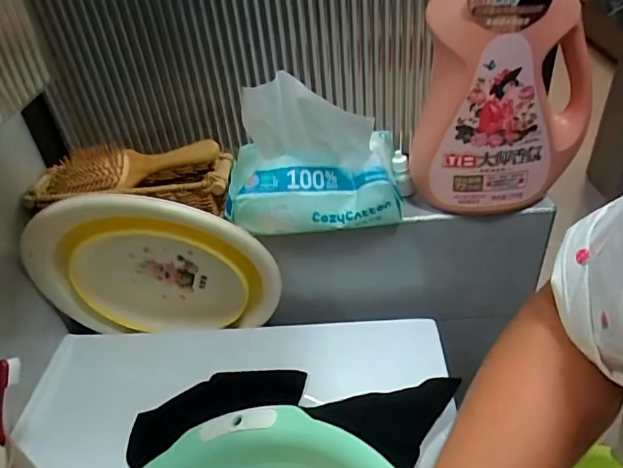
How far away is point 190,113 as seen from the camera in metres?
0.66

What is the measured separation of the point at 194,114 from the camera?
0.66 metres

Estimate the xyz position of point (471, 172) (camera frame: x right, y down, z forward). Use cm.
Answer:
(17.4, -6.6, 54.3)

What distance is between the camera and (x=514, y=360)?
1.052 feet

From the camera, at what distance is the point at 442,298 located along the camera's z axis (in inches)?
26.31

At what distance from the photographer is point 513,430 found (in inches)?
11.49

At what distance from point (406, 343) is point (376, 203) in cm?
20.9

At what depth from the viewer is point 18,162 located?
1.999 feet

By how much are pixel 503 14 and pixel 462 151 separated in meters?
0.14

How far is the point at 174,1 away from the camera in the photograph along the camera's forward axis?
566 millimetres

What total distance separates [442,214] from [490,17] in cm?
21.5

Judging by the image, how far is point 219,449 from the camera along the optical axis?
0.47 metres

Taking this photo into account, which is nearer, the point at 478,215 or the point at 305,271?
the point at 478,215

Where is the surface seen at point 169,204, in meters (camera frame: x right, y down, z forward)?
(-0.142, -0.029, 0.500)

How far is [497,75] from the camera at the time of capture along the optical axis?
477 mm

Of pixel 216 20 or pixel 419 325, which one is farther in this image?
pixel 419 325

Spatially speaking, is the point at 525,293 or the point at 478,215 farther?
the point at 525,293

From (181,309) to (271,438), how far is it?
273 millimetres

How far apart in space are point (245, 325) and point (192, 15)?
38.2 cm

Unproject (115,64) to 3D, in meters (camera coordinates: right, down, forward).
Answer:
(-0.232, -0.200, 0.592)

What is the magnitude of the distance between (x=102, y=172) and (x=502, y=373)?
1.618 feet
